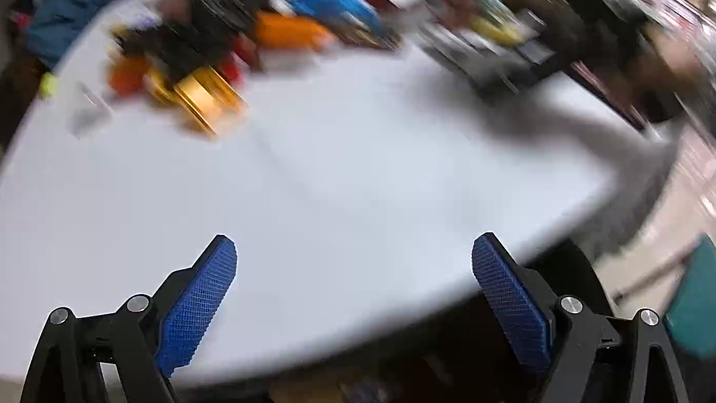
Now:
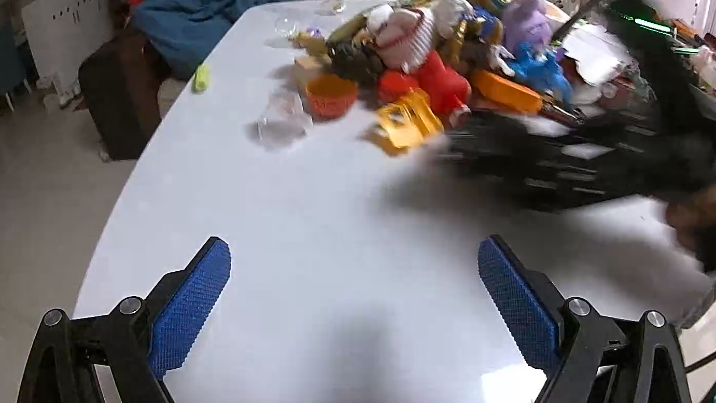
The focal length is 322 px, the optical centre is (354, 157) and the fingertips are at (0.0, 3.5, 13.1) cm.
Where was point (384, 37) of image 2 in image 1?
[168, 11]
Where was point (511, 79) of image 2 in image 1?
[292, 19]
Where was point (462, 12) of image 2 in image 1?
out of view
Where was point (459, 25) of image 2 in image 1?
out of view
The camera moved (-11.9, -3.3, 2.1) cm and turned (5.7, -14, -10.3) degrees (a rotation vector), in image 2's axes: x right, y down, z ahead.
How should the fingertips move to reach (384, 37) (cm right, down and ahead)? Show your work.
Match in image 1: (168, 11)
Lens distortion: too large to triangulate
Depth ≈ 28.2 cm
Right of the camera ≈ 2.7 cm
Down from the camera ≈ -11.1 cm
From the fingertips = (right, down, depth) − fingertips = (2.7, -11.1, 28.2) − (0.0, 3.5, 13.1) = (2.7, -14.6, 15.1) cm
Would closing now pinch that exact spot? no
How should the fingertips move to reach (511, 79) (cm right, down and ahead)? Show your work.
Match in image 1: (292, 19)
Lens distortion: too large to triangulate
Depth ≈ 28.5 cm
Right of the camera ≈ 15.6 cm
Down from the camera ≈ -7.7 cm
From the fingertips = (right, down, depth) − fingertips = (15.6, -7.7, 28.5) − (0.0, 3.5, 13.1) = (15.6, -11.2, 15.4) cm
Would closing now pinch that exact spot? no
